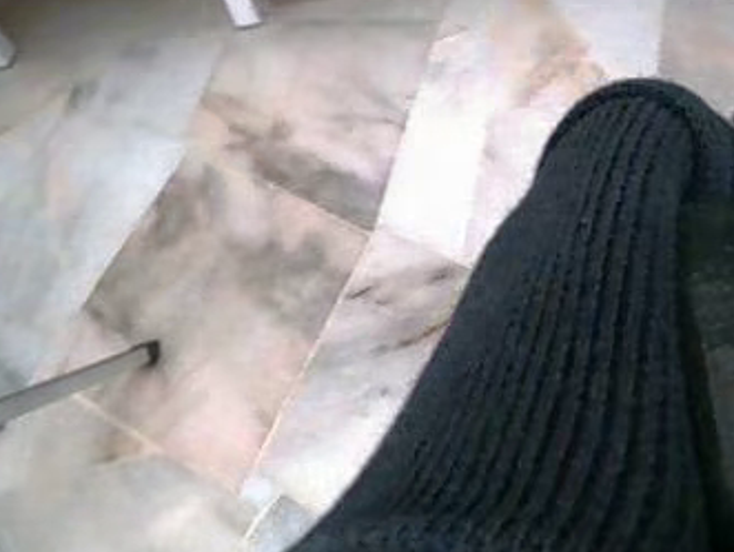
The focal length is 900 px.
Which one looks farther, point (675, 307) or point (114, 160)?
point (114, 160)

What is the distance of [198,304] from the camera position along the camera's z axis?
3.492 feet

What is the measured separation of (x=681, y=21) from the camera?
109.0 cm

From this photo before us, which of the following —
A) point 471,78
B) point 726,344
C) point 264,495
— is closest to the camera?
point 726,344

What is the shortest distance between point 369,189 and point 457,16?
0.976ft

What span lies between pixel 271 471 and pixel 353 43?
0.592 m

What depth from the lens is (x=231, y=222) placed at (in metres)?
1.113

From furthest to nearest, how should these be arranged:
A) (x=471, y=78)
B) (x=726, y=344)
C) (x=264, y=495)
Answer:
1. (x=471, y=78)
2. (x=264, y=495)
3. (x=726, y=344)

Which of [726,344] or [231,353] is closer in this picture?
[726,344]

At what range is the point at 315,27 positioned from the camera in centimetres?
125.5

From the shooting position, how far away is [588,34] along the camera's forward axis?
1.122 meters

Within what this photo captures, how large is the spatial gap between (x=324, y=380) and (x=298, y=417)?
0.048m

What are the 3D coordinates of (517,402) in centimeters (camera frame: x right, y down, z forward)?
(1.0, 0.9, 6.0)

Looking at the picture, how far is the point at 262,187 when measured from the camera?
112.9 centimetres

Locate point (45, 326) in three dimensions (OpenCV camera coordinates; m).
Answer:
(-0.367, 0.058, 1.101)

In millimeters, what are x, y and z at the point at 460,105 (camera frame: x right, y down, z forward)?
(120, -216, 1120)

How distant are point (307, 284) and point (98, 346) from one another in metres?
0.246

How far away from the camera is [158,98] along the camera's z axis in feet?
4.115

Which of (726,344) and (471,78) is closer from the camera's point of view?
(726,344)

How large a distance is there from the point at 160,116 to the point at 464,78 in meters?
0.411

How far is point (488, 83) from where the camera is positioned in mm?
1125

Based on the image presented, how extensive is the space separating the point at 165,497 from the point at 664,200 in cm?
93.7

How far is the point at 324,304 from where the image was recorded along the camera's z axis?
3.352 ft
